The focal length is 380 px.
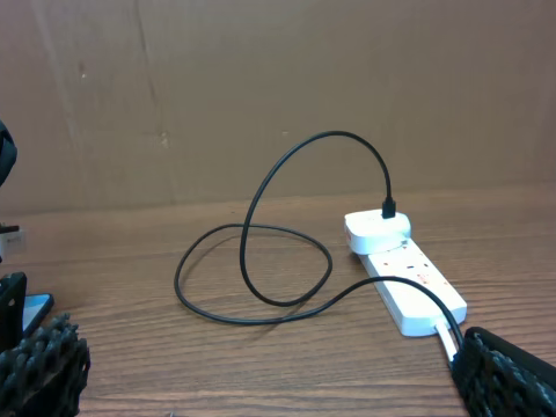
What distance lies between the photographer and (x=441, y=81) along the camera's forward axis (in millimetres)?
559

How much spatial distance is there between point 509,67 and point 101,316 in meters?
0.636

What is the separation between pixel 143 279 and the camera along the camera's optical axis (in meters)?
0.445

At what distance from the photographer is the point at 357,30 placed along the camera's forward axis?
20.84 inches

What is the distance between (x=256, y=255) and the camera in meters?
0.475

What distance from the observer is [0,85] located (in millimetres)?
559

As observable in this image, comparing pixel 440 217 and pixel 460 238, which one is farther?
pixel 440 217

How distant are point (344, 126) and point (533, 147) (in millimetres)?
311

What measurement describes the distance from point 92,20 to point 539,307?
0.645m

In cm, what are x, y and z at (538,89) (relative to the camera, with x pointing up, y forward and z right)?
(18.0, 56.4, 39.5)

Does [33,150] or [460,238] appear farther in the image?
[33,150]

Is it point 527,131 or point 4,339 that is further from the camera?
point 527,131

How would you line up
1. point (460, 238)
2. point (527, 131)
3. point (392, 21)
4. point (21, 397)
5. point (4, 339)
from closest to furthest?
point (21, 397) < point (4, 339) < point (460, 238) < point (392, 21) < point (527, 131)

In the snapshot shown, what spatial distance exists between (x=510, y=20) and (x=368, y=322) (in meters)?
0.475

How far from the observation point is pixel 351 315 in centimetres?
36.4

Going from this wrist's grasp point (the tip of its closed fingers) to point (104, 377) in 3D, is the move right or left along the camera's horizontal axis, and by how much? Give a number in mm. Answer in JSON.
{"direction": "left", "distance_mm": 147}

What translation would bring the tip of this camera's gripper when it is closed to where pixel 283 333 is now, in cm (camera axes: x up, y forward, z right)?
(-8.1, 25.5, 0.5)

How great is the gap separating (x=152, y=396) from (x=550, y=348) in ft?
1.083

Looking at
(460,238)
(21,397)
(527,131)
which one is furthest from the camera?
(527,131)

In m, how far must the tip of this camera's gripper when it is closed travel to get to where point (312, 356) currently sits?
0.248

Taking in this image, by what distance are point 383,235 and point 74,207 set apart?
0.526 meters

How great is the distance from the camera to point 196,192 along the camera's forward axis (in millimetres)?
636

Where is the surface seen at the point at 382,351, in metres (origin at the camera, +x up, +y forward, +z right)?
(-0.123, 0.322, 0.090)

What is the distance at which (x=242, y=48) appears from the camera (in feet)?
1.767

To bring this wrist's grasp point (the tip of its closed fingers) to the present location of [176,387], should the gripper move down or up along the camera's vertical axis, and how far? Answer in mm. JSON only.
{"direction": "down", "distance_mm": 110}

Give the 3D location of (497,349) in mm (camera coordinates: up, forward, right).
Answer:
(-30, 81, 48)

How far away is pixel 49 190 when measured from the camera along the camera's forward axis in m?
0.634
